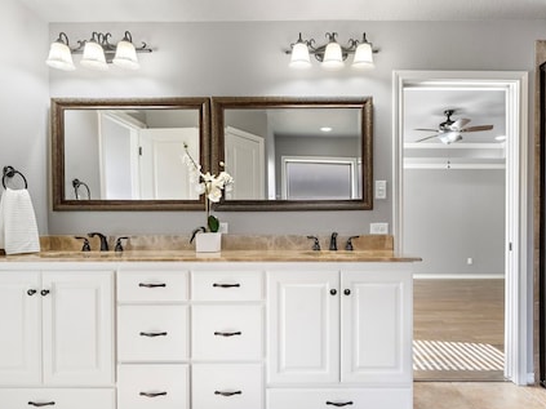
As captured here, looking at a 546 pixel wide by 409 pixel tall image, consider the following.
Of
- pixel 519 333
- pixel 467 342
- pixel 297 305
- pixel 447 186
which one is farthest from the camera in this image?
pixel 447 186

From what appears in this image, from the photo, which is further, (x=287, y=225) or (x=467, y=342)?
(x=467, y=342)

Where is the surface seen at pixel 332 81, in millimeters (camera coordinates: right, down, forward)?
(402, -810, 2799)

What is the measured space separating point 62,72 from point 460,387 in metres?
3.36

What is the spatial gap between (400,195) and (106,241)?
1973mm

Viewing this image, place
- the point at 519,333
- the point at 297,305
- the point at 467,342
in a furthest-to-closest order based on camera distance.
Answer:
the point at 467,342 > the point at 519,333 > the point at 297,305

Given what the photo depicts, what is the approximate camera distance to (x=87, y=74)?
299 cm

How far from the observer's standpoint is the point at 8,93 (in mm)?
2674

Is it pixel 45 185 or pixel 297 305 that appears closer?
pixel 297 305

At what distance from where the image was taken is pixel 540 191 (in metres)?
2.64

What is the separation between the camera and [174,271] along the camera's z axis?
2233 millimetres

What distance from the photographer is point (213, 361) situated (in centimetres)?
218

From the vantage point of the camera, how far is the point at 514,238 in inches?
105

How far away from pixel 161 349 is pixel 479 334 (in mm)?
2990

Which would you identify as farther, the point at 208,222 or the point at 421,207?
the point at 421,207

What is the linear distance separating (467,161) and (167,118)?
616 centimetres

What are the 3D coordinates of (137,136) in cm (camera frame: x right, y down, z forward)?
(-89, -45, 294)

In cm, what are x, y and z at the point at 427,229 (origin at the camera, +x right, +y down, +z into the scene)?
(282, 45, 738)

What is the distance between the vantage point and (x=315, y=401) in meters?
2.11

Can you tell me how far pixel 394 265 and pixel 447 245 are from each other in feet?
19.1

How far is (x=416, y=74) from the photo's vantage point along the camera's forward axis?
8.97ft

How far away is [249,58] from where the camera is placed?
287cm

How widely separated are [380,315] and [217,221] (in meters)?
1.16
